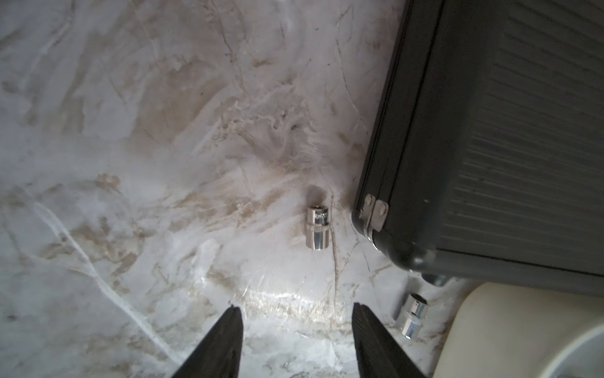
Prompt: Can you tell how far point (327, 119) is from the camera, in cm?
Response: 13.9 centimeters.

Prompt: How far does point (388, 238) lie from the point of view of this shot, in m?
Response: 0.099 meters.

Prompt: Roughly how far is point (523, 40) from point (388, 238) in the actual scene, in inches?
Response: 3.4 inches.

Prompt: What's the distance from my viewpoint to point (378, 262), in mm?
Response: 164 millimeters.

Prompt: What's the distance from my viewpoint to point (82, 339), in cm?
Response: 14.3 centimeters.

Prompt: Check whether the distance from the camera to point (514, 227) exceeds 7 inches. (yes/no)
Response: No.

